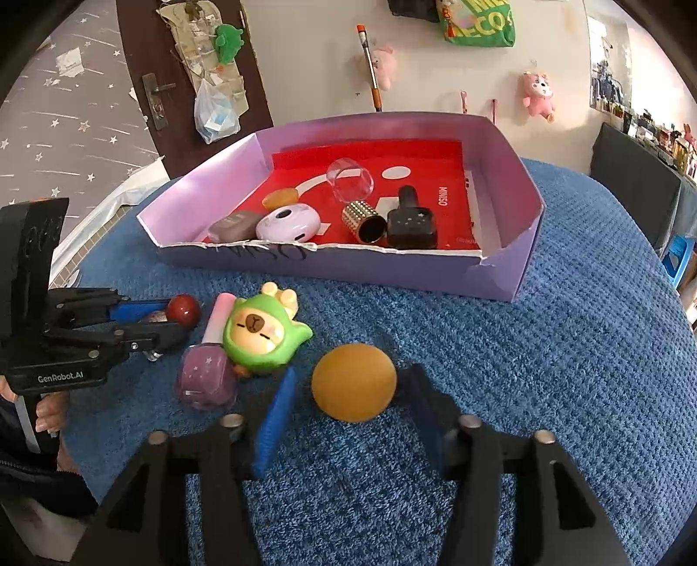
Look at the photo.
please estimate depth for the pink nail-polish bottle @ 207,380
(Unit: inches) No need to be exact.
Approximately 5 inches
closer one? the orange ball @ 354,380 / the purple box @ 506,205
The orange ball
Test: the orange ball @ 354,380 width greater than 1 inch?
Yes
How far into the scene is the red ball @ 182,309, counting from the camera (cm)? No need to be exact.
Approximately 16 centimeters
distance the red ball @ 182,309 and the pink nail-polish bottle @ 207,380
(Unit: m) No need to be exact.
Approximately 0.07 meters
